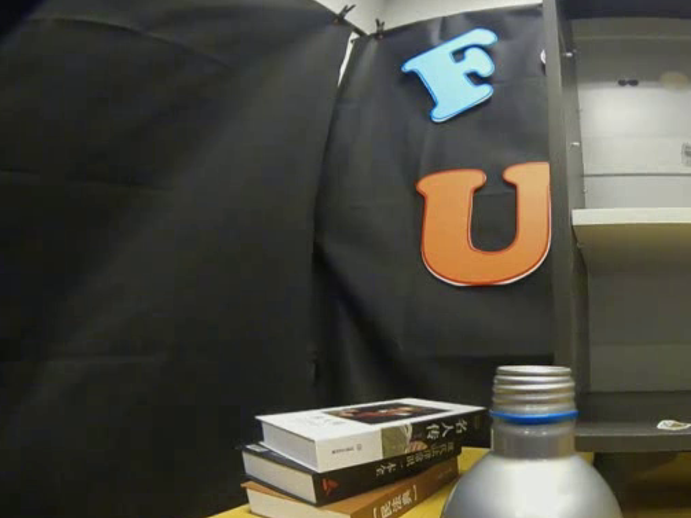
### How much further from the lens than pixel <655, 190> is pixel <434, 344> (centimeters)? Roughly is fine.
31

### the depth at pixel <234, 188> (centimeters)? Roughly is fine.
91

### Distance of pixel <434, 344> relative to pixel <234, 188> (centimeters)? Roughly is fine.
55

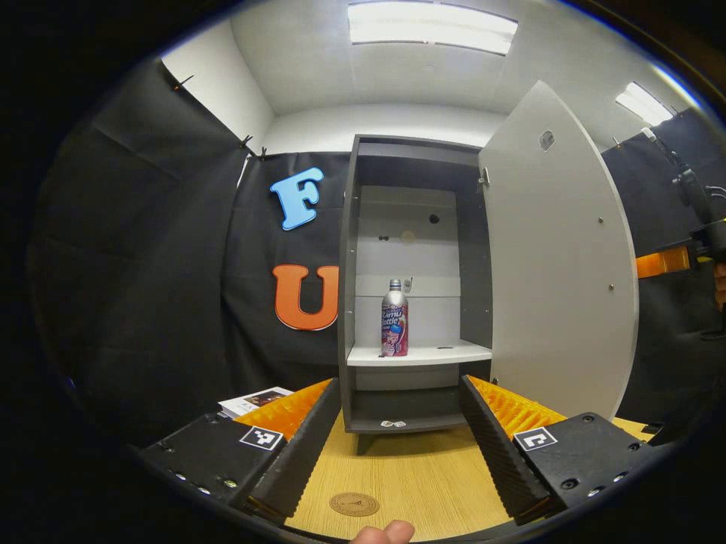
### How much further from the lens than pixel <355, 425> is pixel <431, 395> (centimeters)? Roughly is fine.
16

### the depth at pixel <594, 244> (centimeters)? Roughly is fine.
19

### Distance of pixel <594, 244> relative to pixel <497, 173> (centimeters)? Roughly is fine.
33

